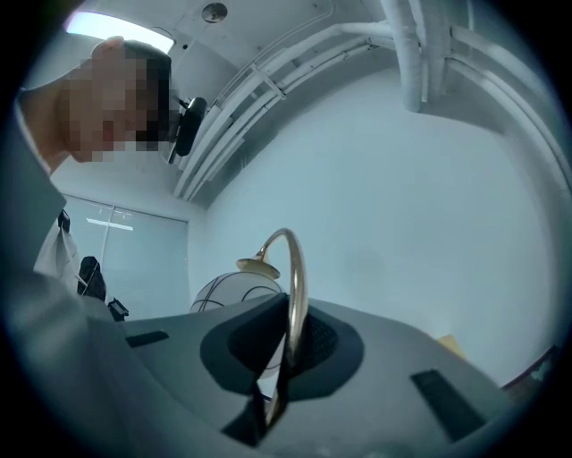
i need the depth for the point at <281, 174>
[a] 2044 millimetres [b] 1168 millimetres
b
Could you estimate how far the point at <255, 216> is from the camera?
[a] 2650 millimetres [b] 5521 millimetres [c] 1272 millimetres [d] 11502 millimetres
c
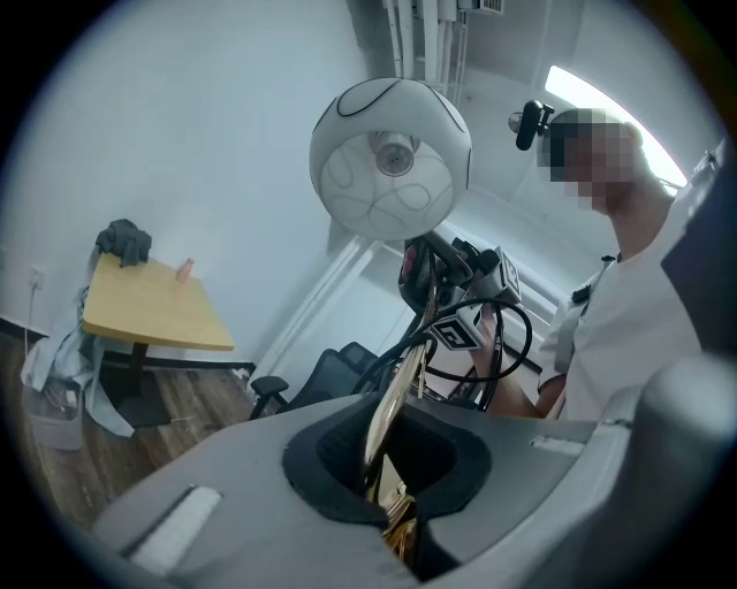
i need the depth for the point at <389, 270>
[a] 1732 millimetres [b] 810 millimetres
a
Could you estimate how far the point at <416, 264> is from the camera?
[a] 55 millimetres [b] 142 millimetres [c] 228 millimetres [d] 88 millimetres
c
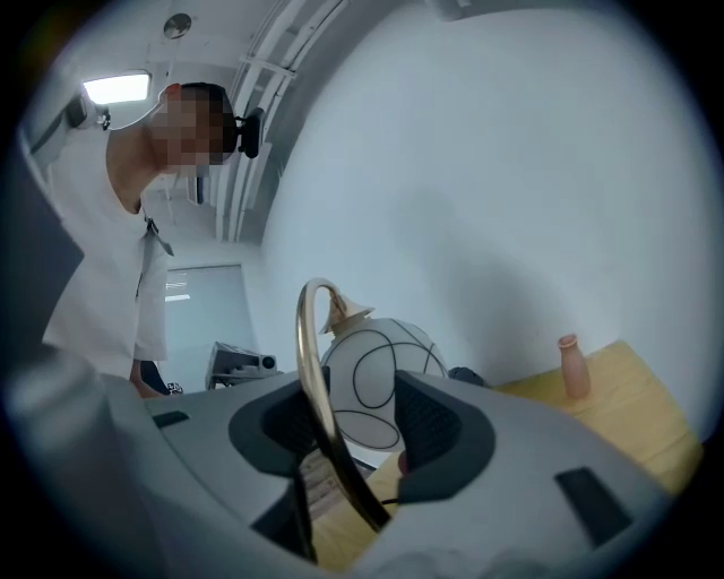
i need the depth for the point at <359, 221>
[a] 2786 millimetres [b] 381 millimetres [c] 1436 millimetres [d] 740 millimetres
d
Could you estimate how far the point at <327, 235> is from the camera?
[a] 1615 millimetres [b] 2832 millimetres [c] 525 millimetres [d] 921 millimetres
d
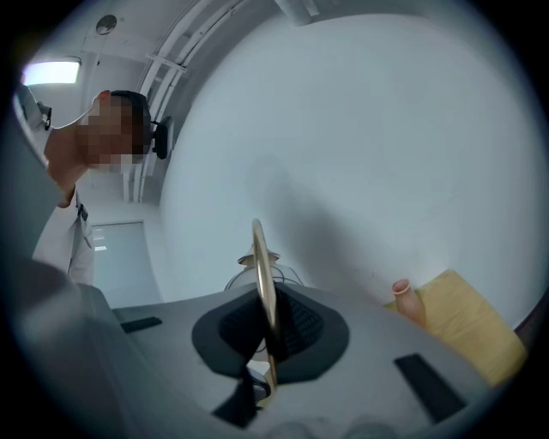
i need the depth for the point at <186, 269>
[a] 653 millimetres [b] 1056 millimetres
b
Could you estimate how far the point at <256, 153> is from the camera?
[a] 945 millimetres [b] 528 millimetres [c] 295 millimetres
b
